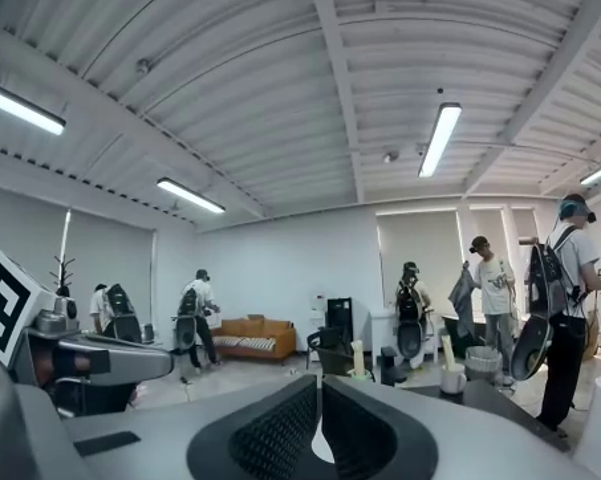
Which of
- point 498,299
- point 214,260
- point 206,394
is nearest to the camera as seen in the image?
point 498,299

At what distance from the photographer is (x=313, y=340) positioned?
275.0 cm

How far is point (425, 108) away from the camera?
166.7 centimetres

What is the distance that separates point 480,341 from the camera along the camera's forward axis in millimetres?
1835

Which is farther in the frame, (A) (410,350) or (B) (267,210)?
(B) (267,210)

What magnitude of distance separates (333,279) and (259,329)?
1613 mm

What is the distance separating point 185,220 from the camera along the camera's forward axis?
4275 millimetres

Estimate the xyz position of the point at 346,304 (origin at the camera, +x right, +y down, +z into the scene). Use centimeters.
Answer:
(70.0, 97.0, 287.0)

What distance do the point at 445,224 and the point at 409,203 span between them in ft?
2.533

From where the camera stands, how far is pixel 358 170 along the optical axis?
8.409 ft

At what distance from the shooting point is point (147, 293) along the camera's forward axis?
3.346 meters

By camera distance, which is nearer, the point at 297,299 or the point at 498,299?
the point at 498,299

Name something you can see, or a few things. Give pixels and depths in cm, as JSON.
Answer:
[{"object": "toothbrush", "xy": [360, 357], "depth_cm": 63.2}]

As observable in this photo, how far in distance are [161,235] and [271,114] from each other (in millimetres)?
3262

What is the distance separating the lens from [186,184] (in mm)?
2965

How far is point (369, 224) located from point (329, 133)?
184.4 centimetres

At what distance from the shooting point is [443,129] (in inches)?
59.85

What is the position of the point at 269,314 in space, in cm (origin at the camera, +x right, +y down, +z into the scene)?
(-59.1, 137.8, 355.7)
